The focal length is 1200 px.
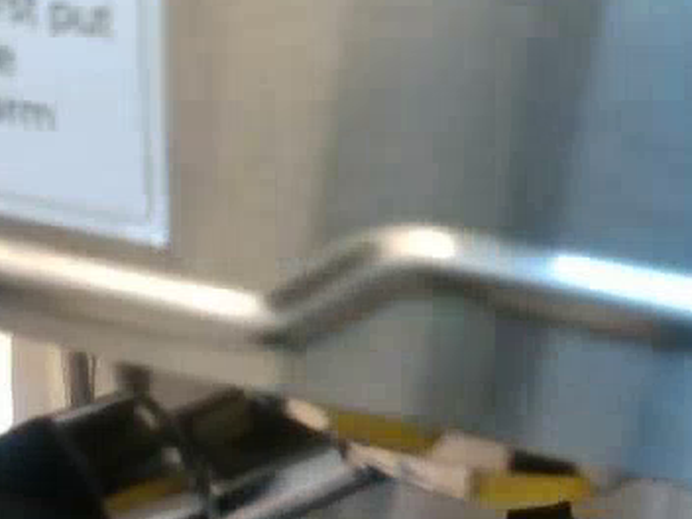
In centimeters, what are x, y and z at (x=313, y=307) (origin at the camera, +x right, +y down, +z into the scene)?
(-0.2, 0.3, 8.4)

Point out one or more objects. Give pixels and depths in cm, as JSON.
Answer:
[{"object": "espresso machine", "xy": [411, 85], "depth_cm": 7.4}, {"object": "metal tube", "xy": [567, 282], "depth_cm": 7.7}]

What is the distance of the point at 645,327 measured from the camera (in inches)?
3.04

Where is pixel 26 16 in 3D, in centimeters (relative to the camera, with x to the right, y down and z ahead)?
(-2.0, -1.5, 7.9)

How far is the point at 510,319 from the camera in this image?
0.08m

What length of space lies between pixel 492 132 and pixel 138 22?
0.02 meters

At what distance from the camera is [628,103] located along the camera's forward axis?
0.234ft

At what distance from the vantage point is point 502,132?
7.4 centimetres

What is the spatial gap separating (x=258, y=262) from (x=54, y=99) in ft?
0.06

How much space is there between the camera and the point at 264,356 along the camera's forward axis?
0.09 meters

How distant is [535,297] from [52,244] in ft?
0.12

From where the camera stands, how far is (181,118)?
0.08 metres

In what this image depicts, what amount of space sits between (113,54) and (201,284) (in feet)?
0.06

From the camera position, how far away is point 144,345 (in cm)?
9.0

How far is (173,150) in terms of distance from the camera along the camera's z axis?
81mm
